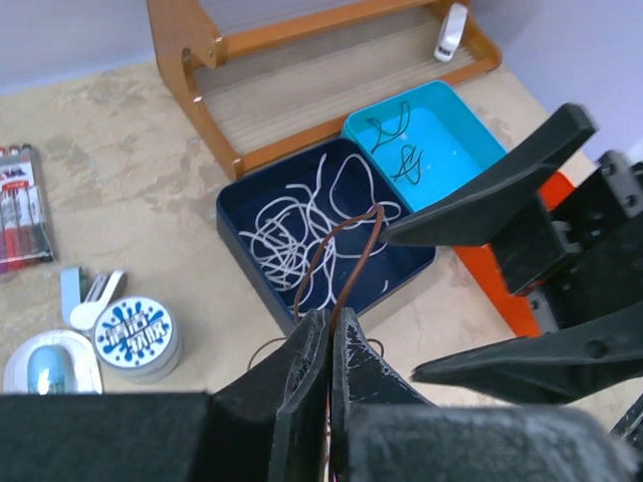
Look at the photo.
Measured in 3D, the distance from the spot at <455, 371> to the spot at <603, 301> is 8 cm.
The distance between the camera and the spot at <455, 371> comes out to 19 cm.
The Euclidean distance from the spot at <489, 355> to the spot at <591, 269> measures 7 cm.
Of the spot at <591, 269> and the spot at <192, 206>, the one in front from the camera's view is the spot at <591, 269>.
Seen from the camera, the spot at <3, 63> lies at a depth of 50 cm.
Between the spot at <507, 394> and the spot at <3, 63>, the distance is 59 cm.
The spot at <603, 301> is at a depth of 19 cm.
